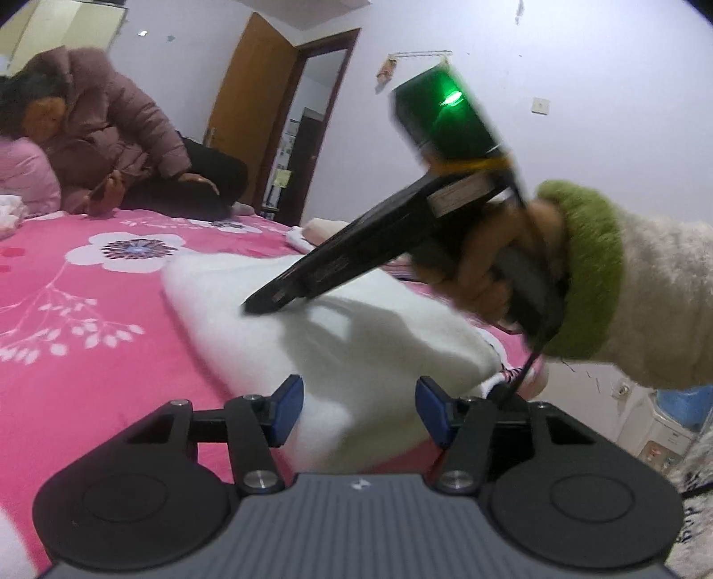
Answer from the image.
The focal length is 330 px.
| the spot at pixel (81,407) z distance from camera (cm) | 13.8 |
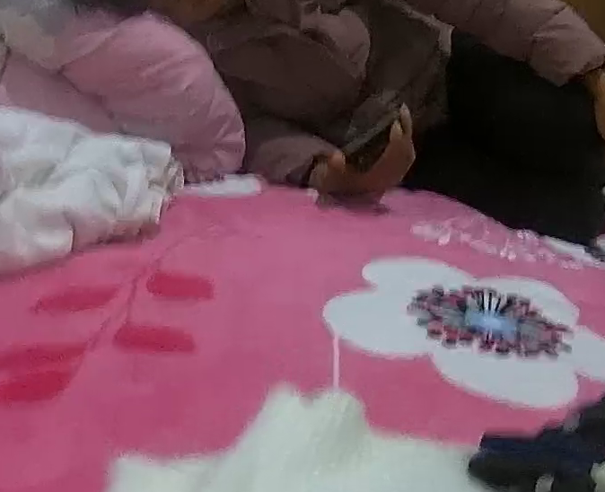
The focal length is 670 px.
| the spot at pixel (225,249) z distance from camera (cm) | 53.6 |
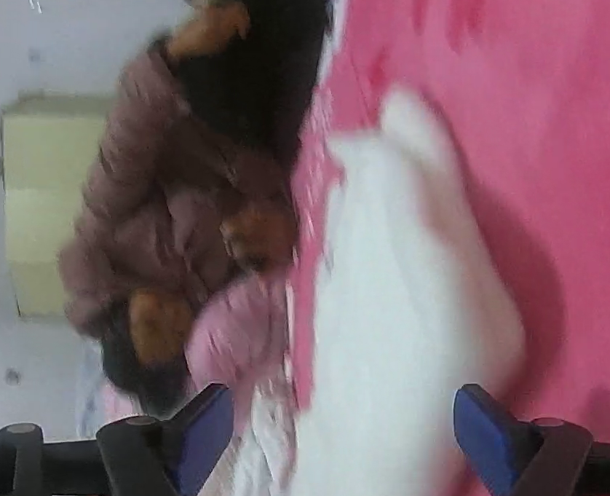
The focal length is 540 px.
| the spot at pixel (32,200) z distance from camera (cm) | 233.7 |
